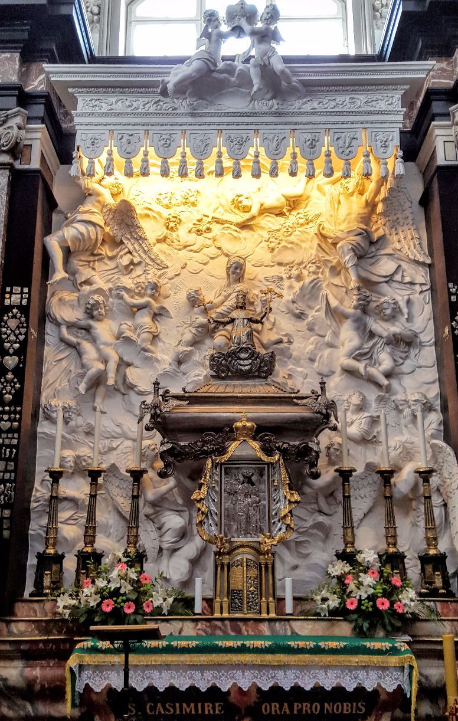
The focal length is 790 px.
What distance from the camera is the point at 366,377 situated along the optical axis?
695cm

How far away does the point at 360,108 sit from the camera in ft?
22.7

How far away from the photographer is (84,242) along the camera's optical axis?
7.24m

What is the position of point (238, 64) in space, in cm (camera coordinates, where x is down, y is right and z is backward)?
(-258, 8, -686)

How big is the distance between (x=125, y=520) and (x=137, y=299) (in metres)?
2.03

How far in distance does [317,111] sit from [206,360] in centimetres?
241

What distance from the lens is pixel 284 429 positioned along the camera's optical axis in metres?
6.31

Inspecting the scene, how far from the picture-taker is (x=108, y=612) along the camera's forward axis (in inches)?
205

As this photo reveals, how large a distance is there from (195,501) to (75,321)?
2114 mm

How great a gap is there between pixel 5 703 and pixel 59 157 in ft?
15.9

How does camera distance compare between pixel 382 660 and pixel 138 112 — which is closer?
pixel 382 660

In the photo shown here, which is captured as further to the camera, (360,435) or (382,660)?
(360,435)

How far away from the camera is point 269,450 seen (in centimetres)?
622

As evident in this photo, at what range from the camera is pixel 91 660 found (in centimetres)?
476

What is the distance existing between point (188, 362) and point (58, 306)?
1284 millimetres

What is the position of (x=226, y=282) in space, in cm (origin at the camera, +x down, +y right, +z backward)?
(-73, -2, -732)

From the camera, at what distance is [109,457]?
6816mm

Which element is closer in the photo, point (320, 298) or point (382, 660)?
point (382, 660)

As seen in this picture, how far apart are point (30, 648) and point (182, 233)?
3975mm

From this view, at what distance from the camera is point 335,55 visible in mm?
8008

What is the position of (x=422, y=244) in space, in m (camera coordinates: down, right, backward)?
(-1.08, 1.80, -7.30)
